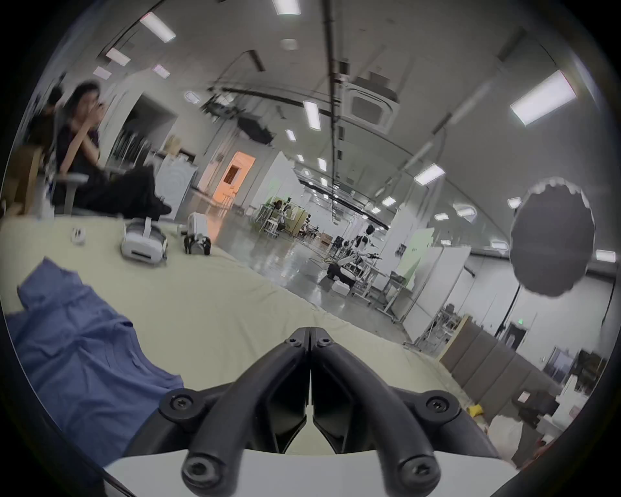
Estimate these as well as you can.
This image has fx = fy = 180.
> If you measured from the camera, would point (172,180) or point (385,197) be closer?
Point (172,180).
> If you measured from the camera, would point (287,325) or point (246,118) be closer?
Point (287,325).
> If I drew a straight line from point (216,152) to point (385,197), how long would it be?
7.07 m.
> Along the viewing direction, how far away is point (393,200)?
6.66 m.
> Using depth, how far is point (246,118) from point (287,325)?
7.11 m.
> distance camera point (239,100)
5.25 m.
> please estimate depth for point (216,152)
6.03 m.
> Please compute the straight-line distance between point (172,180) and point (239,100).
6.10 m.
